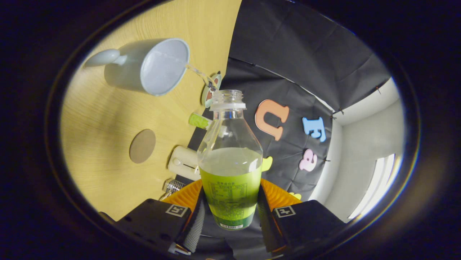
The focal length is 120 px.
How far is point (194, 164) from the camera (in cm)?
49.1
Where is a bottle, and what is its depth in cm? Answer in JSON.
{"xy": [229, 152], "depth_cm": 9.5}
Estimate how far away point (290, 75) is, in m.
0.866
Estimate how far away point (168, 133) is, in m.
0.444
